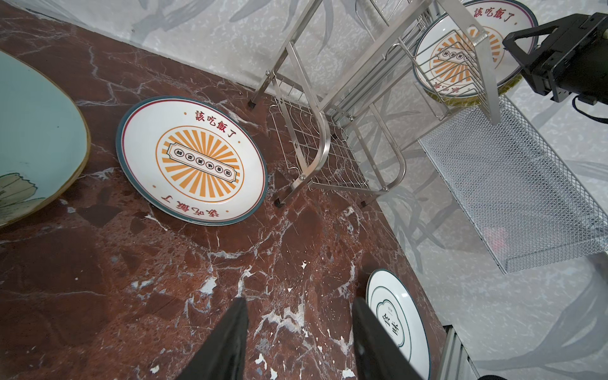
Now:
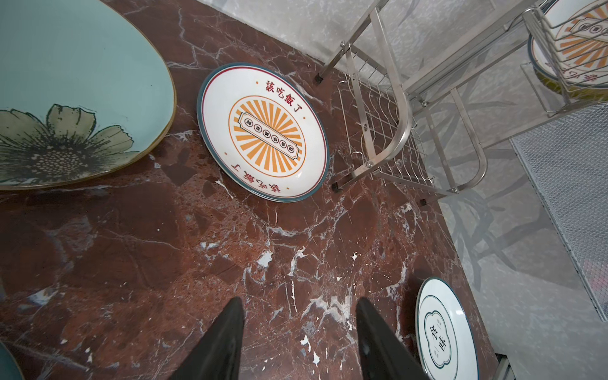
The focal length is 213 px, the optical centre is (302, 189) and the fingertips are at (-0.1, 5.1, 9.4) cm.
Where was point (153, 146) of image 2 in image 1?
[63, 189]
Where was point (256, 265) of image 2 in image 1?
[199, 294]
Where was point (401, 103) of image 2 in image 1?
[319, 121]
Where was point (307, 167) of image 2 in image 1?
[246, 187]
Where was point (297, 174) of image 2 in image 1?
[236, 196]
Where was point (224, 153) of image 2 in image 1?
[152, 186]
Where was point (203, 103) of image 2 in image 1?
[123, 139]
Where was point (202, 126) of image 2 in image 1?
[124, 162]
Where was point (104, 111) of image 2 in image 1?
out of view
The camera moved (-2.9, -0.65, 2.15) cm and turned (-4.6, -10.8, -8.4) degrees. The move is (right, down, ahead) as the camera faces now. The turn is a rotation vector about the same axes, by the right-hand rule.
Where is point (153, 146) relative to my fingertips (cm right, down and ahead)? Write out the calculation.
In image 1: (63, 189)
Lens distortion: small
Corrected for the turn = (63, 189) rotated by (4.6, 10.8, 8.4) degrees = (140, 146)
Parallax in x = 140 - 153 = -13 px
Pixels from centre = 140 - 302 = -162 px
Depth = (focal length · move right - pixels from centre · move ahead) / parallax = (213 · (-2.9) - (-162) · 2.15) / (-13) = (-617.7 - (-348.3)) / (-13) = -269.4 / (-13) = 20.7 cm
Right of the camera ≈ -14.5 cm
Down from the camera ≈ -3.9 cm
Offset = (right, down, depth) - fingertips = (-14.5, -3.9, 20.7) - (-0.1, 5.1, 9.4) = (-14.4, -9.0, 11.3) cm
Would closing now pinch that exact spot? no
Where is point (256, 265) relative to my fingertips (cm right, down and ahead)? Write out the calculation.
In image 1: (199, 294)
Lens distortion: small
Corrected for the turn = (199, 294) rotated by (4.6, 10.8, 8.4) degrees = (236, 255)
Parallax in x = 236 - 256 = -20 px
Pixels from centre = 236 - 302 = -66 px
Depth = (focal length · move right - pixels from centre · move ahead) / parallax = (213 · (-2.9) - (-66) · 2.15) / (-20) = (-617.7 - (-141.9)) / (-20) = -475.8 / (-20) = 23.8 cm
Right of the camera ≈ -5.2 cm
Down from the camera ≈ 7.9 cm
Offset = (right, down, depth) - fingertips = (-5.2, 7.9, 23.8) - (-0.1, 5.1, 9.4) = (-5.1, 2.8, 14.4) cm
Would closing now pinch that exact spot? no
